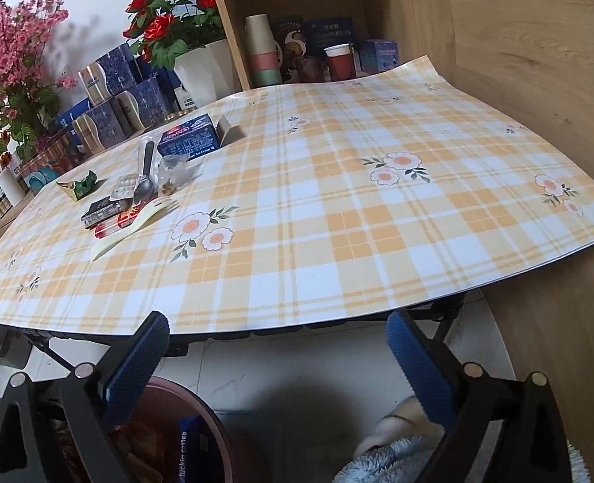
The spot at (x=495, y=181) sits 20.5 centimetres from the camera.
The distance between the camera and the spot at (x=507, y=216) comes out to 17.3 centimetres.
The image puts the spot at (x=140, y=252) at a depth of 22.2 centimetres.
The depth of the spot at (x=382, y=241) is 18.1 centimetres.
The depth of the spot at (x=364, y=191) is 22.6 centimetres.
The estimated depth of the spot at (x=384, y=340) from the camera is 61.9 centimetres.
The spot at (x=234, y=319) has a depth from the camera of 15.6 centimetres.
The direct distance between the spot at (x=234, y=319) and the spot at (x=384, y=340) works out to 56.4 centimetres.
